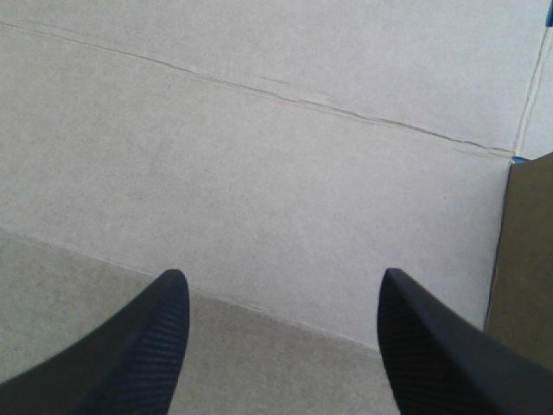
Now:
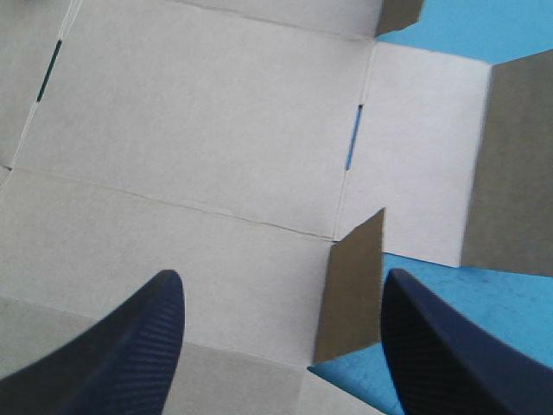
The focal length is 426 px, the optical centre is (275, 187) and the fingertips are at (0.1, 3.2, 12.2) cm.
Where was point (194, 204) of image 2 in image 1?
[267, 84]
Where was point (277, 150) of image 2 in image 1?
out of view
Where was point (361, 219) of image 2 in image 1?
out of view
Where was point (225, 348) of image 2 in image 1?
[322, 330]
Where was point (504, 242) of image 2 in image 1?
out of view
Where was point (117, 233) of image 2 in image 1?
[144, 127]
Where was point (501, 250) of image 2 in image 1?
out of view
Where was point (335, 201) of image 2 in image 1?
[523, 85]
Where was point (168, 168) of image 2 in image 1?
[223, 20]
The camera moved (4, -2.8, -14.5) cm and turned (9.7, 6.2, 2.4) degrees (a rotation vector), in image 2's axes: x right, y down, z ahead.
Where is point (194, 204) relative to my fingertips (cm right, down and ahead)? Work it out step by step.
In image 1: (267, 84)
Lens distortion: small
With the camera's turn undone = (267, 84) rotated by (-9.7, -6.2, -2.4) degrees = (219, 159)
Shift in y = 159 - 204 = -45 px
Pixels from centre = 159 - 187 = -28 px
Depth = (focal length * move down - pixels from centre * move ahead) / shift = (426 * (-2.8) - (-28) * (-14.5)) / (-45) = (-1192.8 - 406) / (-45) = -1598.8 / (-45) = 35.5 cm
Right of the camera = (x - centre x) * depth / focal length = (194 - 275) * 35.5 / 426 = -6.8 cm
Down from the camera = (y - centre y) * depth / focal length = (204 - 187) * 35.5 / 426 = 1.4 cm
From the fingertips = (right, down, depth) - fingertips = (-6.8, 1.4, 35.5) - (0.1, 3.2, 12.2) = (-6.9, -1.8, 23.3) cm
Between the fingers? no
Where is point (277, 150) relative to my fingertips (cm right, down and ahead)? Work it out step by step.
In image 1: out of view, so can't triangulate
Estimated depth ≈ 37.1 cm
Right of the camera = (x - centre x) * depth / focal length = (277 - 275) * 37.1 / 426 = 0.2 cm
Down from the camera = (y - centre y) * depth / focal length = (150 - 187) * 37.1 / 426 = -3.2 cm
From the fingertips = (right, down, depth) - fingertips = (0.2, -3.2, 37.1) - (0.1, 3.2, 12.2) = (0.1, -6.4, 24.9) cm
Between the fingers? no
